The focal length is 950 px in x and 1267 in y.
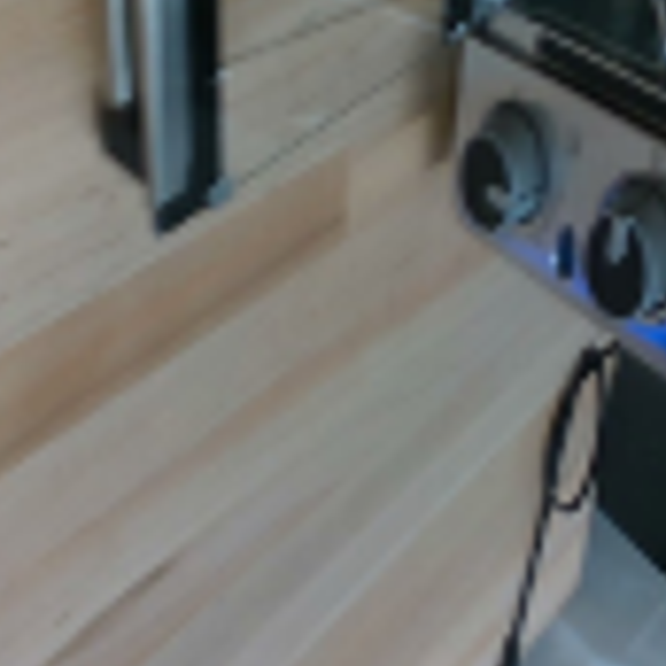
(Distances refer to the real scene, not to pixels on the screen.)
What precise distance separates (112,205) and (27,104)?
0.04 meters

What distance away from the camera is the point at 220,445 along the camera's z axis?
0.41 metres

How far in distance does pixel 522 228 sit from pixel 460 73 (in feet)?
0.20

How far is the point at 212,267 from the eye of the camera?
14.94 inches

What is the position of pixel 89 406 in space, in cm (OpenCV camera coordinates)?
(-8.9, 2.0, 35.4)

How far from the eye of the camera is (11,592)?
1.155ft

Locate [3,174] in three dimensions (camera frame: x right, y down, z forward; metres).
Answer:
(-0.102, -0.037, 0.303)

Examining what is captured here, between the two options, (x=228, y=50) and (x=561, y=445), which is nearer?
(x=228, y=50)

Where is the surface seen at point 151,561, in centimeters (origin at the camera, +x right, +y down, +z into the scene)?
(-7.6, 7.2, 40.2)

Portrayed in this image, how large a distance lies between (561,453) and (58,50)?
0.47 meters

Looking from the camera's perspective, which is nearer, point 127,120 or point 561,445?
point 127,120

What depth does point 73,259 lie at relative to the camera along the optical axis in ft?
1.08

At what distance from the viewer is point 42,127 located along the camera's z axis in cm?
30.9

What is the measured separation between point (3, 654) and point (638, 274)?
0.869 feet

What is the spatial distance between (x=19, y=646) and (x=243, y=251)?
14.2 centimetres

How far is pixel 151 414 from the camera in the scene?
0.38 meters

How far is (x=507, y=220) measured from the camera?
41.5cm

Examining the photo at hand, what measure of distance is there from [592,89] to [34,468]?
0.24 m

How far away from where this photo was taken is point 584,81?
398 mm

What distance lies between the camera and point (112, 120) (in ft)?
1.03
